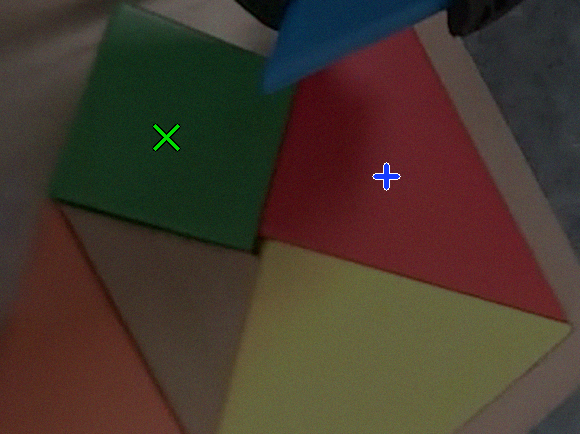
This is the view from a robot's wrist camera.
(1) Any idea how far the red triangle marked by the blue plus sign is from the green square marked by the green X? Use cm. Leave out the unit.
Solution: 4.3
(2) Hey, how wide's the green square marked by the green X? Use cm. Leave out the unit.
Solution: 3.5
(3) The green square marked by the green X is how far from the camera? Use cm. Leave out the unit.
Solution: 12.6
